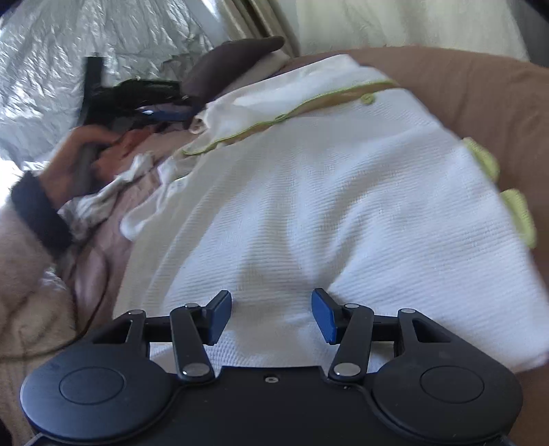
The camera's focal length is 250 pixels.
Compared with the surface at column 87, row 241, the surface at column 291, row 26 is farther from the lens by 0.64 m.
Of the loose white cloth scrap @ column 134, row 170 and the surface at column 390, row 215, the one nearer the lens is the surface at column 390, row 215.
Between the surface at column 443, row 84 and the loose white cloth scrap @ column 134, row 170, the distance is 0.56 m.
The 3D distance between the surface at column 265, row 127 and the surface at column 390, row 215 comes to 0.19 m.
